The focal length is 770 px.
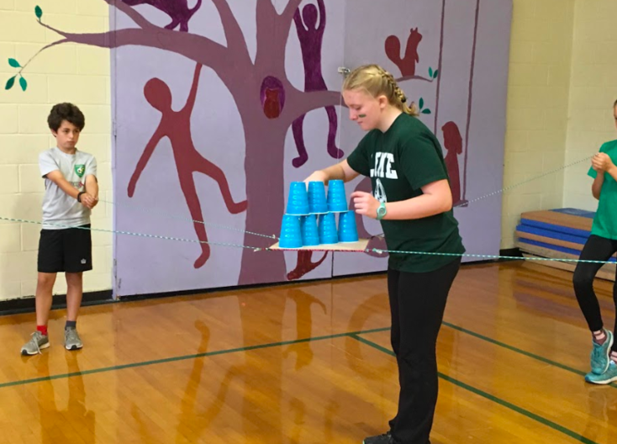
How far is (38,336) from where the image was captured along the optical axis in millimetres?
4079

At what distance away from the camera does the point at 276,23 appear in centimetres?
538

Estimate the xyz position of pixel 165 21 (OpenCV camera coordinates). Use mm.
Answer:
(-929, -1300, 5000)

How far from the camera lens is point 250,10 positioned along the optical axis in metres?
5.28

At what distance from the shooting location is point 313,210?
3.15 meters

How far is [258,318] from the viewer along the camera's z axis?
475 centimetres

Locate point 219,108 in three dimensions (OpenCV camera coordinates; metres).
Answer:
(-0.61, -0.77, 5.26)

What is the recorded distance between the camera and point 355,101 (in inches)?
103

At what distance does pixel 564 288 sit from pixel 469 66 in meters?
1.96

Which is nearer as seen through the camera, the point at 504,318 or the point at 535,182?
the point at 504,318

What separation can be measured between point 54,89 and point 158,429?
255 cm

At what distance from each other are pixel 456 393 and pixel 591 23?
444 centimetres

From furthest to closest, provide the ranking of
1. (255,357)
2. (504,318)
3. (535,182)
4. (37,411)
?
(535,182)
(504,318)
(255,357)
(37,411)

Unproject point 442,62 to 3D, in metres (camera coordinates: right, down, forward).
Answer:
(1.07, -1.28, 6.18)

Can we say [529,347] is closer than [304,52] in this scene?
Yes

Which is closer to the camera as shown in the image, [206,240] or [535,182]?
[206,240]

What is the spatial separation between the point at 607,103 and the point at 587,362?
10.9ft

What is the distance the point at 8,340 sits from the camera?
4231 millimetres

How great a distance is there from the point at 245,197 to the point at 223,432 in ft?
8.41

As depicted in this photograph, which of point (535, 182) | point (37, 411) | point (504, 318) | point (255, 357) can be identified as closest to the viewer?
point (37, 411)

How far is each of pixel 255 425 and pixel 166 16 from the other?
9.63ft

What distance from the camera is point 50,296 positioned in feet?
13.6

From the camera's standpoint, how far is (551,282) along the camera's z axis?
593 cm
